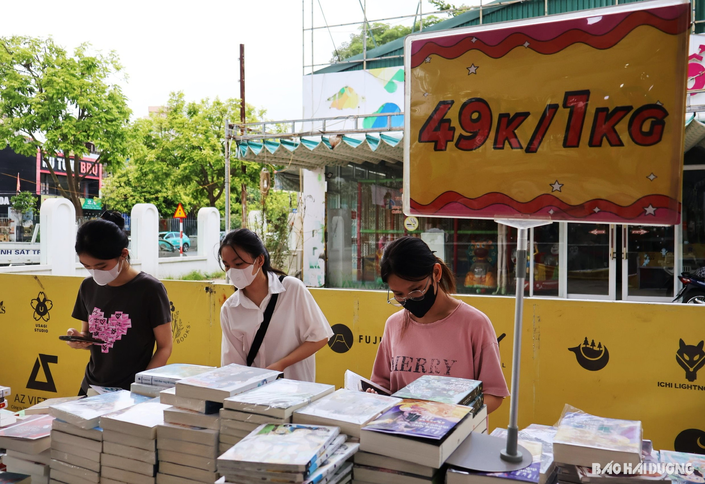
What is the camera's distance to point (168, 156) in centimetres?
2619

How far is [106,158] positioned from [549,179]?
22295 mm

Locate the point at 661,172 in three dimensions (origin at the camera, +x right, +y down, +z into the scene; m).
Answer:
(0.81, -0.18, 1.36)

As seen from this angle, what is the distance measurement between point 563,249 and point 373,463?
32.2ft

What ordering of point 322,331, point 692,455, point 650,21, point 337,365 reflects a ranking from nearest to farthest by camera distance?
point 650,21 < point 692,455 < point 322,331 < point 337,365

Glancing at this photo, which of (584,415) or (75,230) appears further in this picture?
(75,230)

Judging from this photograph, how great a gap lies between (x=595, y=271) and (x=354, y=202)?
5299mm

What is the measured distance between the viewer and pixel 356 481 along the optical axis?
4.68 ft

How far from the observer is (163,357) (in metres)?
2.87

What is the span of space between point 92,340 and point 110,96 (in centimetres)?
2060

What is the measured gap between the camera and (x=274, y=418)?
5.02 ft

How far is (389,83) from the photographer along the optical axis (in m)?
12.5

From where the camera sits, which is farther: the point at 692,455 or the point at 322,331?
the point at 322,331

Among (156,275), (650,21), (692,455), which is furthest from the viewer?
(156,275)

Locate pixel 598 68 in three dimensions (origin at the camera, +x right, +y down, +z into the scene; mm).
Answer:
(674, -474, 1422)

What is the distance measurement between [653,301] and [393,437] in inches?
401

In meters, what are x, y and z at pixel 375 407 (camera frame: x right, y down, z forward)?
(0.07, 0.50, 1.58)

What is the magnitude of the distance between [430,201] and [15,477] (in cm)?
176

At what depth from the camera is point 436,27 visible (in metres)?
11.8

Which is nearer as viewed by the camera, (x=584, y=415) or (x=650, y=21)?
(x=650, y=21)

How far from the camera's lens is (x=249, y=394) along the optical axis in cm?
167

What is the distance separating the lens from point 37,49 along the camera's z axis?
19.2 m

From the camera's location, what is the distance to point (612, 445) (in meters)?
1.45
